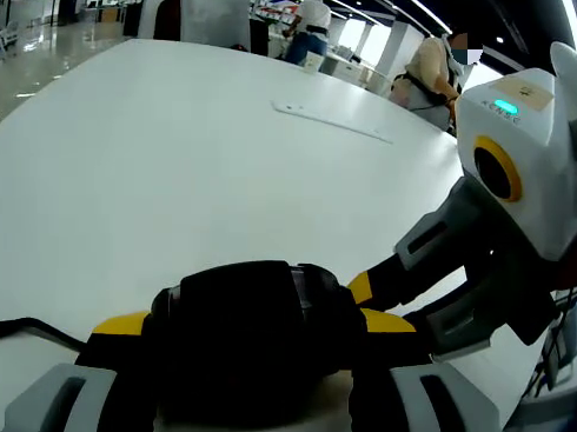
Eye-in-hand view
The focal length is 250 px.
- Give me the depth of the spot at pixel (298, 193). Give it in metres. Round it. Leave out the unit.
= 0.27
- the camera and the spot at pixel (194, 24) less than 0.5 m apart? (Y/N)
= N.
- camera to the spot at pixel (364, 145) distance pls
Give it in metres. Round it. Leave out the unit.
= 0.48
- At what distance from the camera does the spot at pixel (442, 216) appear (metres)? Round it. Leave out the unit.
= 0.12
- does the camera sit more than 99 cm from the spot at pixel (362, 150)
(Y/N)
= N.
